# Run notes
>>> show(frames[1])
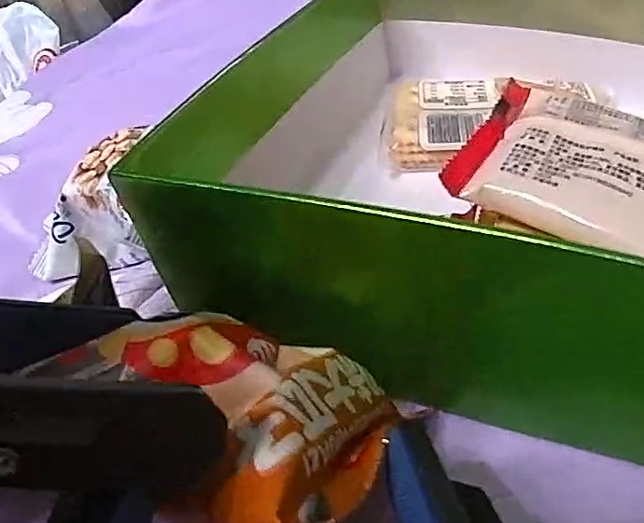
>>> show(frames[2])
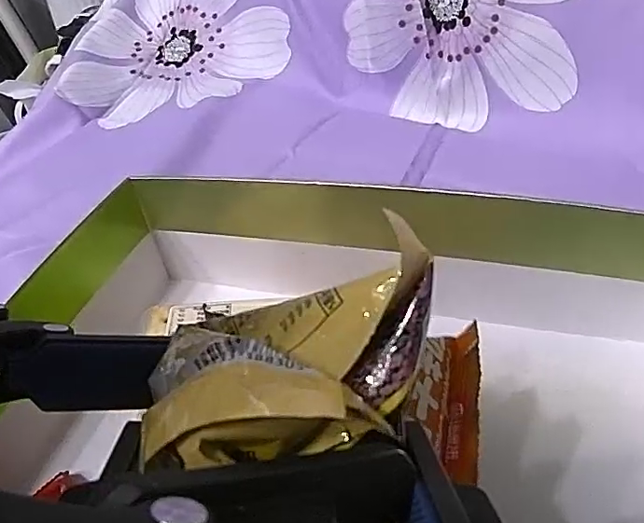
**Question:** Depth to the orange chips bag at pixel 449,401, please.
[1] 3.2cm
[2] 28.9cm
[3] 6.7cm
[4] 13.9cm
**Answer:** 4

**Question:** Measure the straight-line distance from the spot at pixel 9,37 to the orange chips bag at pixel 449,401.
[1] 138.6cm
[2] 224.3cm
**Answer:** 1

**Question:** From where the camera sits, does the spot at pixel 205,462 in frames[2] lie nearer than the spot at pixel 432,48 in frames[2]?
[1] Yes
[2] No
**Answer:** 1

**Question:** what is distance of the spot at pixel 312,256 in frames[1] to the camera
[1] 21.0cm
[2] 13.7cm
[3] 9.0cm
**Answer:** 2

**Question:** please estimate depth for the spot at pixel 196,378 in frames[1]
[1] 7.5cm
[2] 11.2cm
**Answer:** 2

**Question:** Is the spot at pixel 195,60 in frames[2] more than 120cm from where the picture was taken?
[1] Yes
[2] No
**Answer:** 2

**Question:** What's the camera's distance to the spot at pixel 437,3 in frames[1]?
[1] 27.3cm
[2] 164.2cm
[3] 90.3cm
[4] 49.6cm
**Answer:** 1

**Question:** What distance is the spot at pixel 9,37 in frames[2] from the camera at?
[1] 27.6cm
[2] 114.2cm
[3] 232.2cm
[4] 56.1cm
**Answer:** 2

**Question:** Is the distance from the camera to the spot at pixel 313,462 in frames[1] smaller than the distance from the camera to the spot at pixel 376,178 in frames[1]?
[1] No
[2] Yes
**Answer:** 2

